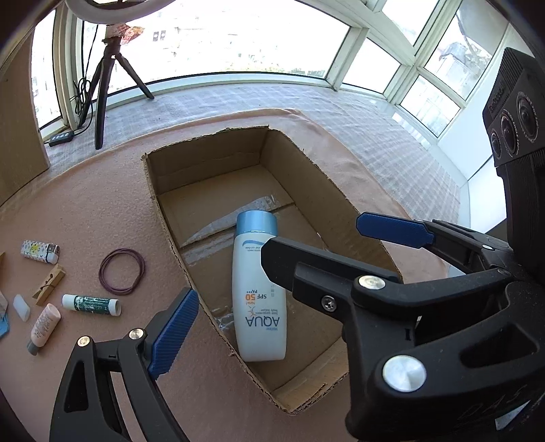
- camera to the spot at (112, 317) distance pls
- Somewhere near 5.5 in.
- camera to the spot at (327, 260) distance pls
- Somewhere near 2.5 in.
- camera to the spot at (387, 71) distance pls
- Somewhere near 32.8 in.
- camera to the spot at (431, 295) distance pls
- Somewhere near 1.6 in.
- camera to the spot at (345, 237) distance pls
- Somewhere near 8.8 in.
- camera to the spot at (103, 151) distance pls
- Somewhere near 9.1 in.
